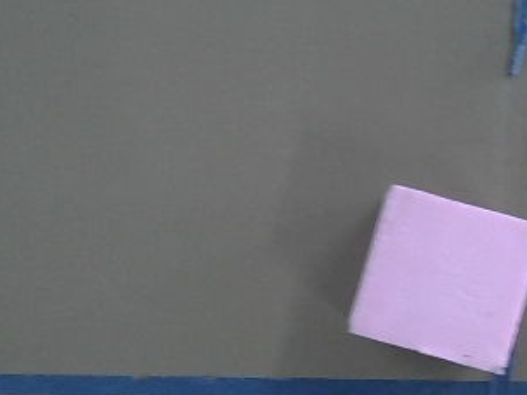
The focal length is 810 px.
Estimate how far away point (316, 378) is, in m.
0.37
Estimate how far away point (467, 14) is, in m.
0.37
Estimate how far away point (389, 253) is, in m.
0.31
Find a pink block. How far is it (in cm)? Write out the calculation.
Pixel: (446, 281)
Opposite edges: (367, 256), (525, 301)
Apparent span = sqrt((525 - 367)**2 + (301 - 256)**2) = 164 px
True span ~ 6.3 cm
Distance from the camera = focal length * true span / apparent span = 810 * 6.3 / 164 = 31.1 cm
